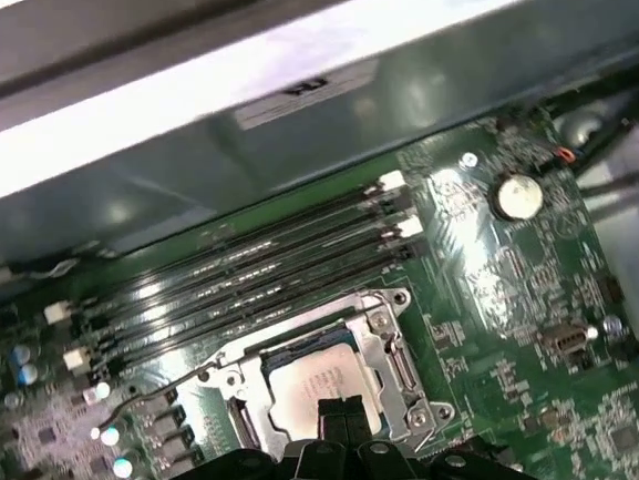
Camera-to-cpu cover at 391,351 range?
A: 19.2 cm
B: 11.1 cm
A: 19.2 cm
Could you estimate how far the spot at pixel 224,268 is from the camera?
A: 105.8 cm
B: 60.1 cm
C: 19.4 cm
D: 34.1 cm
C: 19.4 cm
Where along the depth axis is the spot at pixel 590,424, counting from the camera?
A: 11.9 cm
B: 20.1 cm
B: 20.1 cm
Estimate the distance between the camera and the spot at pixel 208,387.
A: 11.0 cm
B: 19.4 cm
B: 19.4 cm
